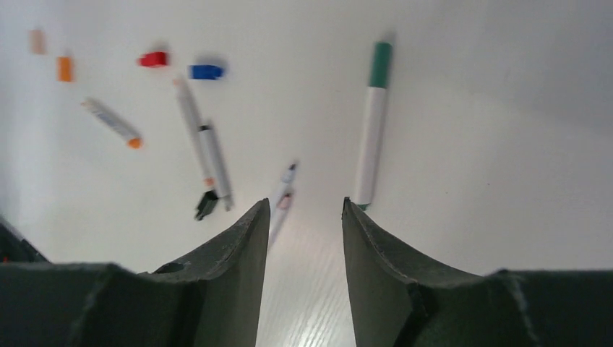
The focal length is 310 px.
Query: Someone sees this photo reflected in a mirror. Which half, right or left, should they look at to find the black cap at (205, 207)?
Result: right
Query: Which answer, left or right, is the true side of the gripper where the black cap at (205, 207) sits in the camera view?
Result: left
